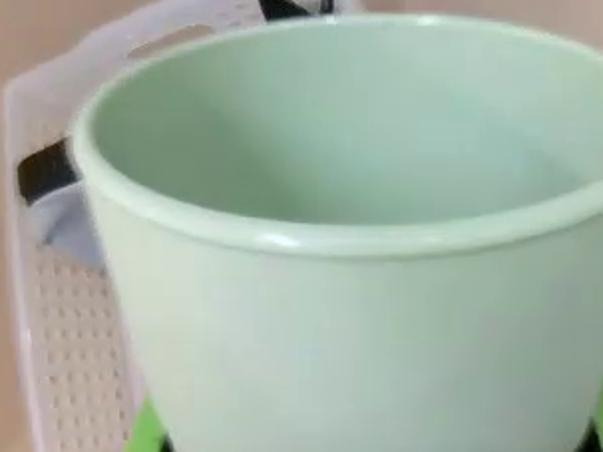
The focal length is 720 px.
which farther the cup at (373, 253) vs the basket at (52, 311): The basket
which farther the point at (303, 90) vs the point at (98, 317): The point at (98, 317)
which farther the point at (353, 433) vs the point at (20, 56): The point at (20, 56)
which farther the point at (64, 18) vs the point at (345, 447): The point at (64, 18)
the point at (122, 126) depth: 108 millimetres
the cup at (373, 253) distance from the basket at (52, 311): 338 millimetres
